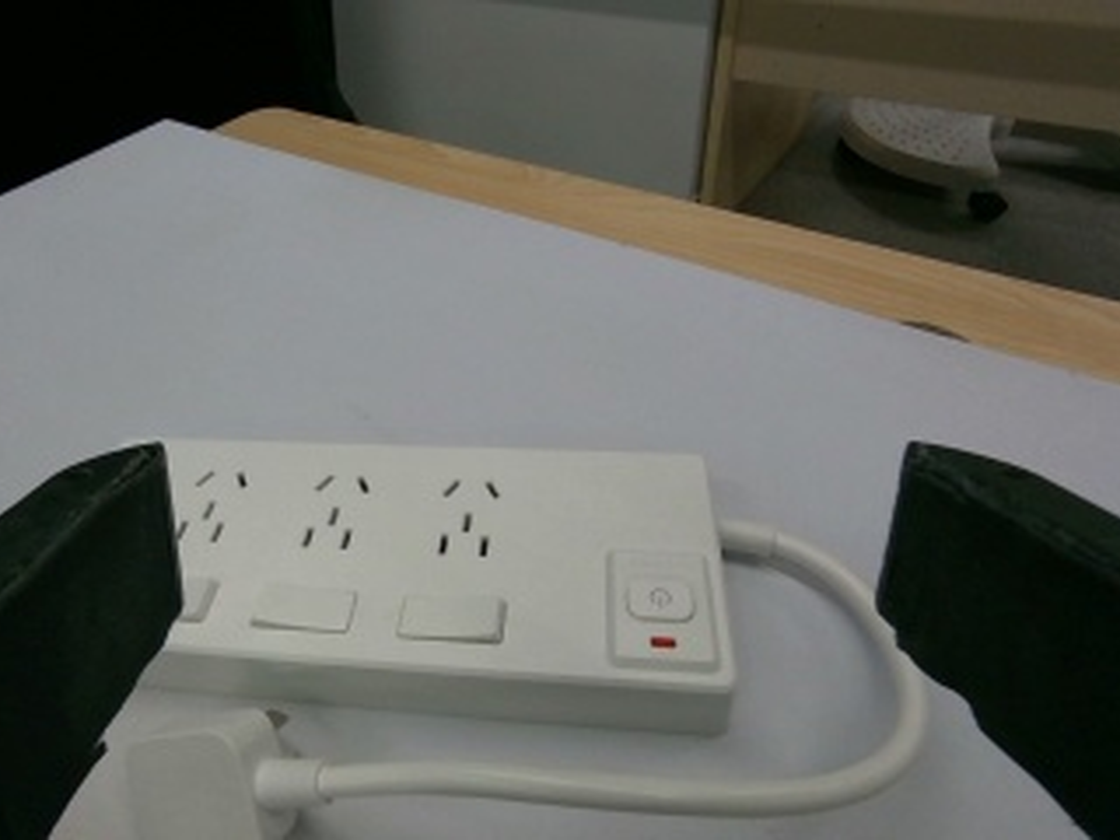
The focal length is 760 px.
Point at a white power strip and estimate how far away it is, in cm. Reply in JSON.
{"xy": [453, 582], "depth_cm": 22.5}
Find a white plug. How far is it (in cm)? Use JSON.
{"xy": [190, 768], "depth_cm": 18.3}
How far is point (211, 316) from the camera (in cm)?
38.6
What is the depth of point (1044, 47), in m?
1.080
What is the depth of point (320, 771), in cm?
17.6
